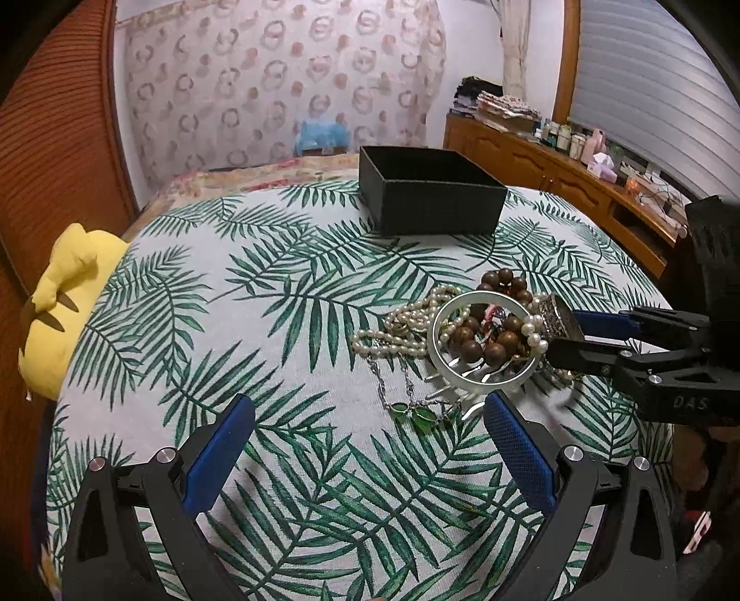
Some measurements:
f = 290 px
Point 470,417 or point 328,334: which one is nearer the camera? Answer: point 470,417
What's the camera depth reading for point 158,323? Give it in m. Digits only. Answer: 0.175
Point 203,216: more than 0.2 m from the lens or not? Yes or no? Answer: yes
